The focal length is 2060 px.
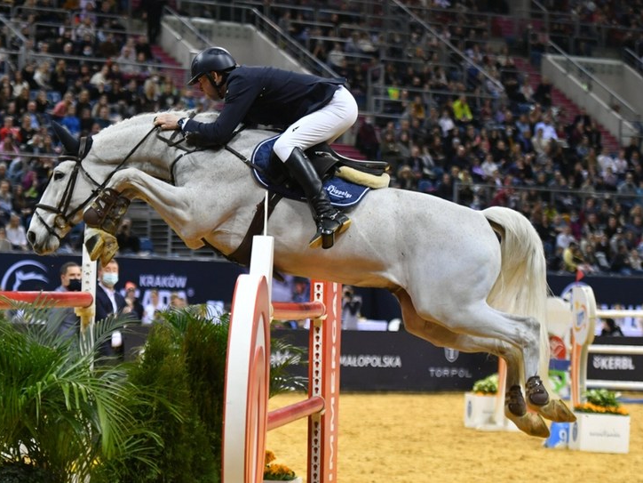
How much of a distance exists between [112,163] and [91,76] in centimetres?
2343

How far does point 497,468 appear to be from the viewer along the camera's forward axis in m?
17.1

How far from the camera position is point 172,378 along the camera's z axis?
336 inches

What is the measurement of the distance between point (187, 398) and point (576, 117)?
38.0 m

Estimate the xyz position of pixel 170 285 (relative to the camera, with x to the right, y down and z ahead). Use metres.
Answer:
(-2.09, 0.61, 28.43)

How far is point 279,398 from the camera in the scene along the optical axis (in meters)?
25.6

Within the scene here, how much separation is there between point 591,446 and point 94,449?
39.8 ft

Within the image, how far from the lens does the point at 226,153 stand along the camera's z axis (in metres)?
11.2

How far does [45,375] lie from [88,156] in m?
4.05

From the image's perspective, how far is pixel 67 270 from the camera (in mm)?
16691

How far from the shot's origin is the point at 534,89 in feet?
162

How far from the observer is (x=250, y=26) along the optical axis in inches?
1731

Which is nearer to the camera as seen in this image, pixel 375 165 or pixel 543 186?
pixel 375 165

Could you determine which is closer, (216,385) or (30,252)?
(216,385)

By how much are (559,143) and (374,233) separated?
3253cm

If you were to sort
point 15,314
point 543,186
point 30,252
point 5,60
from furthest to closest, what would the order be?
point 543,186, point 5,60, point 30,252, point 15,314

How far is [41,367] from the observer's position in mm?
7764

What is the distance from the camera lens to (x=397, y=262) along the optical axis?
11237mm

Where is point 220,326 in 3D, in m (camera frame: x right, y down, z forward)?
(-0.46, 0.39, 9.41)

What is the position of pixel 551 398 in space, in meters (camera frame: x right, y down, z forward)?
(1.27, 0.87, 11.39)

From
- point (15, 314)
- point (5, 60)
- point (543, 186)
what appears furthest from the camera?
point (543, 186)

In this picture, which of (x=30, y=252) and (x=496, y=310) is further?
(x=30, y=252)

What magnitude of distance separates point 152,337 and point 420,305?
2679 millimetres
